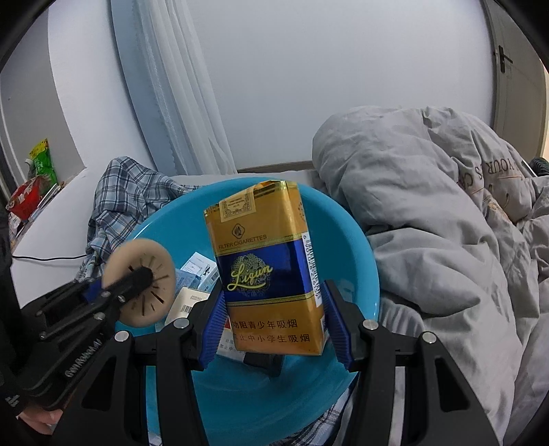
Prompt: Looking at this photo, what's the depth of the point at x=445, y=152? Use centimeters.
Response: 24.7 cm

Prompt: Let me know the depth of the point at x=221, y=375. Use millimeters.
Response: 203 mm

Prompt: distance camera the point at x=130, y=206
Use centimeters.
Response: 39.9 cm

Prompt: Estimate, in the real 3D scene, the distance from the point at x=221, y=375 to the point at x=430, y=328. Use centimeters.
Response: 22.6 cm

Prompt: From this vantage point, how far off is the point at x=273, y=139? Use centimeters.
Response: 127.4 cm

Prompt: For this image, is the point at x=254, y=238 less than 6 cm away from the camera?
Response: No

